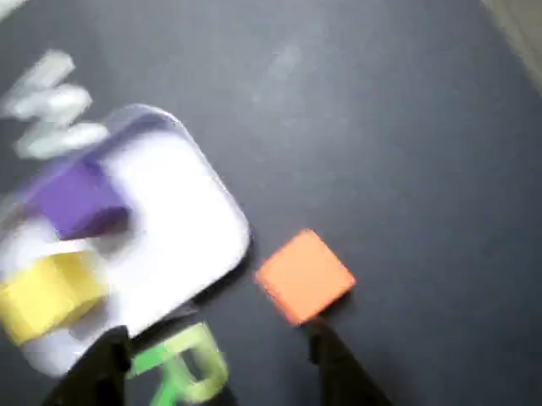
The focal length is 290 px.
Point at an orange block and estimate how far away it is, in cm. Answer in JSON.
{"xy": [303, 277], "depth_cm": 12.3}
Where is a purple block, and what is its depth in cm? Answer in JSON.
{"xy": [78, 199], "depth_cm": 13.3}
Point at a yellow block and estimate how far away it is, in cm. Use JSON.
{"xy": [53, 292], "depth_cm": 13.2}
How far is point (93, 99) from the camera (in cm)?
15.2
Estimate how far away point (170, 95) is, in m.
0.150
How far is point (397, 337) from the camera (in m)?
0.150
